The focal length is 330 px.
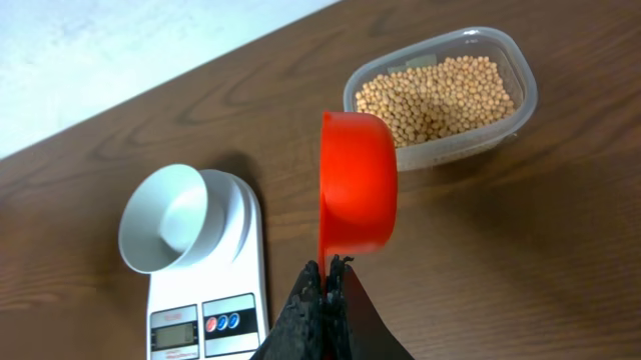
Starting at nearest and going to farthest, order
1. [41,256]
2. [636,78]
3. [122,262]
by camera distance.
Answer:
1. [636,78]
2. [122,262]
3. [41,256]

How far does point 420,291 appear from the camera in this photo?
0.986 ft

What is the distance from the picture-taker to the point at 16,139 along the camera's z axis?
678 mm

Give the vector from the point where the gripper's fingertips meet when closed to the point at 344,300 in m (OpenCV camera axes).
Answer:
(0.006, -0.007, -0.022)

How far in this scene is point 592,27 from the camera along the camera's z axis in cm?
33.7

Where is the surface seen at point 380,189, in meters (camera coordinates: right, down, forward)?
(0.018, 0.003, 0.094)

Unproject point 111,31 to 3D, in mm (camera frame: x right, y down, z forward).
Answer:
(-317, -227, 496)

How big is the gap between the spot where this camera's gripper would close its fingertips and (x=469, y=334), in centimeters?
24.1

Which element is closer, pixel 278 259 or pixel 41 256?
pixel 278 259

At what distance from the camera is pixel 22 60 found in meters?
0.52

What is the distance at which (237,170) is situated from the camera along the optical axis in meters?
0.44

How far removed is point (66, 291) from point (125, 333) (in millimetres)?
150

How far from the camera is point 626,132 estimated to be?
287 mm

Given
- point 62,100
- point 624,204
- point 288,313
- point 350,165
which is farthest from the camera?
point 62,100

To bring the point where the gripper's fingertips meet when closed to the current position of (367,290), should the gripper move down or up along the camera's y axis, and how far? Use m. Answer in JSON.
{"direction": "down", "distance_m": 0.076}

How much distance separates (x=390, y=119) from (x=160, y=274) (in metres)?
0.32

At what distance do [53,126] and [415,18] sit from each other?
714mm

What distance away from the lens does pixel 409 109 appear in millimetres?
313

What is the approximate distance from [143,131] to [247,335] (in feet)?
1.34

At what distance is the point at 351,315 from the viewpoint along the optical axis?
6.7cm

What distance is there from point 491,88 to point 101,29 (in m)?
0.55

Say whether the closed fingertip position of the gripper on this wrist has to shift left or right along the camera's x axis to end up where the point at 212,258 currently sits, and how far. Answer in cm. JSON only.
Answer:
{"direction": "left", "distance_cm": 11.4}

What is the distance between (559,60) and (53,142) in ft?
2.85

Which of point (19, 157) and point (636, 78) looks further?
point (19, 157)

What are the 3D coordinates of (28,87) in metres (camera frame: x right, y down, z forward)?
(-0.508, -0.160, 0.566)

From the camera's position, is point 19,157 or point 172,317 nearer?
point 172,317

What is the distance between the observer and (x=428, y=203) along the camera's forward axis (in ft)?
1.08
